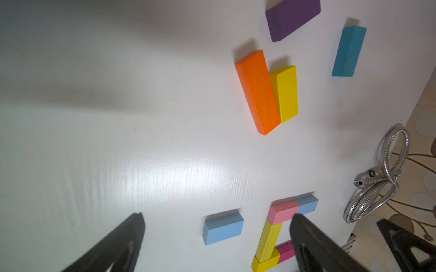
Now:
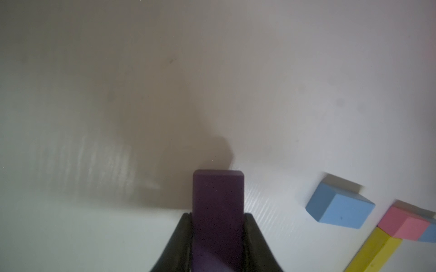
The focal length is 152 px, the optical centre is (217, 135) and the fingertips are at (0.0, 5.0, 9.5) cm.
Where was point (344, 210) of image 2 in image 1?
[221, 232]
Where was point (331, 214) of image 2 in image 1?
[212, 238]
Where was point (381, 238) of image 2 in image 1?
[268, 227]
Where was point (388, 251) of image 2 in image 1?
[275, 231]
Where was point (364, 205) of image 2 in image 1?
[234, 224]
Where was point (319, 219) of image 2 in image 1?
[206, 244]
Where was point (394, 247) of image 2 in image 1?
[279, 228]
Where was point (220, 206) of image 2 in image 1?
out of view
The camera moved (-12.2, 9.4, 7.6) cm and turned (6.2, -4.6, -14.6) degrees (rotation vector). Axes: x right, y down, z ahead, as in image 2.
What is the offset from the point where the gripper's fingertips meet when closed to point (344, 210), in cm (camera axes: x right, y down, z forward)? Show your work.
Same point in image 1: (221, 232)
Lens distortion: small
With the camera's turn undone = (221, 232) rotated by (-6.2, 4.6, 14.6) degrees = (205, 256)
Parallax in x = 205 - 344 = -139 px
Pixels from centre = 205 - 217 = -12 px
Depth = (focal length * move right - pixels from centre * move ahead) / parallax = (152 * (-12.2) - (-12) * 7.6) / (-139) = (-1854.4 - (-91.2)) / (-139) = -1763.2 / (-139) = 12.7 cm
Right of the camera: about 10.6 cm
Down from the camera: about 5.9 cm
Offset = (right, down, depth) - fingertips = (10.6, 5.9, 12.7) - (0.0, 5.0, 9.5) = (10.6, 0.9, 3.2) cm
Would closing now pinch that exact spot? no
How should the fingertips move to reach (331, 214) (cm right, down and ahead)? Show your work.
Same point in image 1: (212, 238)
Lens distortion: small
With the camera's turn undone = (212, 238) rotated by (-6.2, 4.6, 14.6) degrees = (194, 259)
Parallax in x = 194 - 331 = -137 px
Pixels from centre = 194 - 217 = -23 px
Depth = (focal length * move right - pixels from centre * move ahead) / parallax = (152 * (-12.2) - (-23) * 7.6) / (-137) = (-1854.4 - (-174.8)) / (-137) = -1679.6 / (-137) = 12.3 cm
Right of the camera: about 9.2 cm
Down from the camera: about 6.0 cm
Offset = (right, down, depth) - fingertips = (9.2, 6.0, 12.3) - (0.0, 5.0, 9.5) = (9.2, 1.0, 2.8) cm
Would closing now pinch that exact spot? no
